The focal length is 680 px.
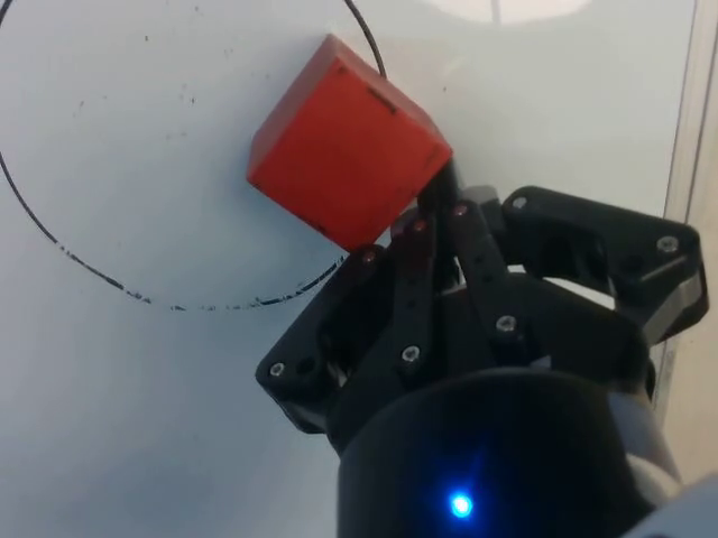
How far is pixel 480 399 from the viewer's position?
114 mm

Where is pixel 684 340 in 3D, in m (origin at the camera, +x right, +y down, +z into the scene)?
(0.162, 0.030, 0.345)

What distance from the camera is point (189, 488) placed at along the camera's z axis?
1.175ft

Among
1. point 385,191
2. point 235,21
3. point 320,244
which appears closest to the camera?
point 385,191

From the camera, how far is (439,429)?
4.43 inches

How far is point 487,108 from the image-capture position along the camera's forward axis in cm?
27.2

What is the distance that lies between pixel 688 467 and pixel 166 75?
1.133 feet

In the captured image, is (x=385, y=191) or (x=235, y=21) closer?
(x=385, y=191)

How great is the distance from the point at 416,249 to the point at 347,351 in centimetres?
3.2

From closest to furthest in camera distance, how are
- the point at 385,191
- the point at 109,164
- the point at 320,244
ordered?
the point at 385,191 → the point at 109,164 → the point at 320,244

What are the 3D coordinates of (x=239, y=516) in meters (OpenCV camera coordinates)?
(-0.066, 0.127, 0.372)

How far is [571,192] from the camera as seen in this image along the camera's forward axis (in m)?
0.294

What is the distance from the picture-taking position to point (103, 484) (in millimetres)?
351

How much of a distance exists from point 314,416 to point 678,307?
0.086 meters

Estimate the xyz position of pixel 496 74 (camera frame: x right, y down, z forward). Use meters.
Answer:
(0.052, -0.080, 0.265)

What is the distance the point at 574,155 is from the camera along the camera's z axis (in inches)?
11.23

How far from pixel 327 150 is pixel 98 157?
0.111 m

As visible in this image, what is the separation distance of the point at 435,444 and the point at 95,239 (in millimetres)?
216

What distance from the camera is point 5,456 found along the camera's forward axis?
336 mm

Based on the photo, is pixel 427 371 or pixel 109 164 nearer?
pixel 427 371

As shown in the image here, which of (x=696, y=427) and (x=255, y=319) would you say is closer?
(x=255, y=319)

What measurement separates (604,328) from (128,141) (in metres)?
0.200

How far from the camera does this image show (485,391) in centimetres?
11.5
